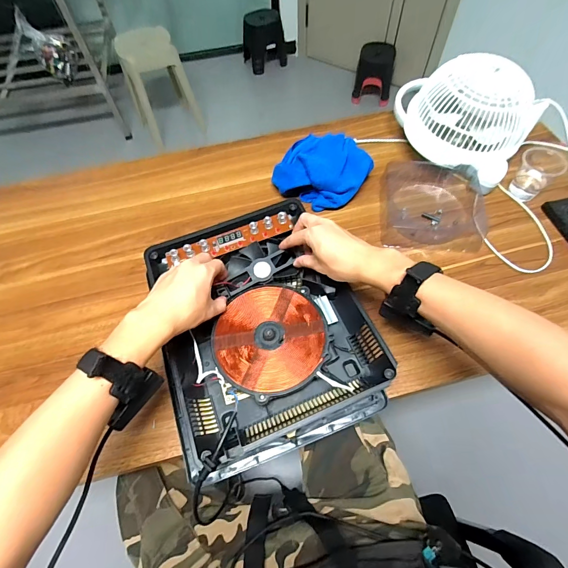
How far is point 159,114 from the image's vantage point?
6.539 feet

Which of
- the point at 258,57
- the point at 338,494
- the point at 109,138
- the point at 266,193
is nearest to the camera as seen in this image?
the point at 338,494

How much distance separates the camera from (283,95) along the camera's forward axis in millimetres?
2241

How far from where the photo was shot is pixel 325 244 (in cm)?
44.3

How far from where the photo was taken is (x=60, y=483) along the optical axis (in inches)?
11.01

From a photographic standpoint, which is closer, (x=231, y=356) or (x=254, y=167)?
(x=231, y=356)

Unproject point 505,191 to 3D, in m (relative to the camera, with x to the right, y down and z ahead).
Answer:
(0.430, -0.179, 0.661)

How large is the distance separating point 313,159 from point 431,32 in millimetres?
1930

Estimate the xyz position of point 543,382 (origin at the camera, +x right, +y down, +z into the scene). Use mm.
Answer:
(224, 85, 294)

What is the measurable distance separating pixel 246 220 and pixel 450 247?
0.355m

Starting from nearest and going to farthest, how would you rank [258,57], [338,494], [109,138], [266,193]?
1. [338,494]
2. [266,193]
3. [109,138]
4. [258,57]

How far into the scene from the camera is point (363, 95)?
2146 mm

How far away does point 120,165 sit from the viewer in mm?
752

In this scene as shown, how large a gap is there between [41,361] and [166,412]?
0.220m

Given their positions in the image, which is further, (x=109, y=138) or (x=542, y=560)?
(x=109, y=138)

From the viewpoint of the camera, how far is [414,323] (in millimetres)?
434

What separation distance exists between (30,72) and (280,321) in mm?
2215

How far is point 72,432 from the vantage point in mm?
290

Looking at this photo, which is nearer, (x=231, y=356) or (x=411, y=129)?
(x=231, y=356)

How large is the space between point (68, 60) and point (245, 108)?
0.933 metres

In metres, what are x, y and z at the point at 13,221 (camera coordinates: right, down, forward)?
(-0.517, -0.120, 0.650)

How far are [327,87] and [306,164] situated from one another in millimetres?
2019

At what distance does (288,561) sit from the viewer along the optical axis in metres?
0.529
